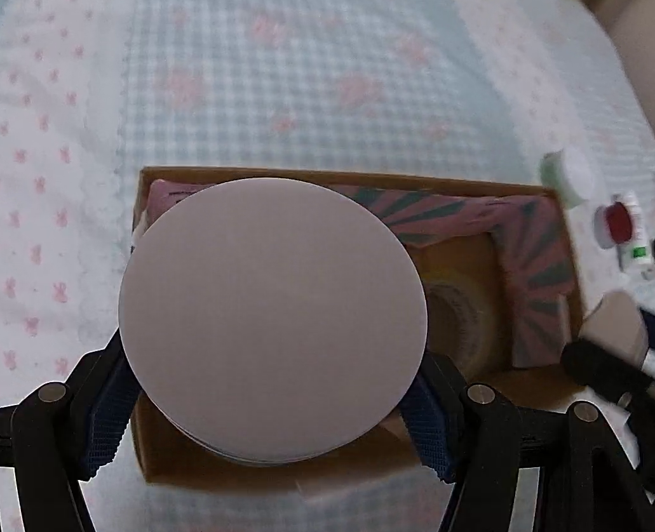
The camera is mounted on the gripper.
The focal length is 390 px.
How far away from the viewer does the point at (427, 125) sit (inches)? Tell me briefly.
Roughly 15.3 in from the viewpoint.
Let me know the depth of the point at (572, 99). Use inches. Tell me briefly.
It's 20.0 in away.
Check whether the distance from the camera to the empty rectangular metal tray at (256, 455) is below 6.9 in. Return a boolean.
I don't see an empty rectangular metal tray.
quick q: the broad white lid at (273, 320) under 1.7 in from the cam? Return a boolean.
False
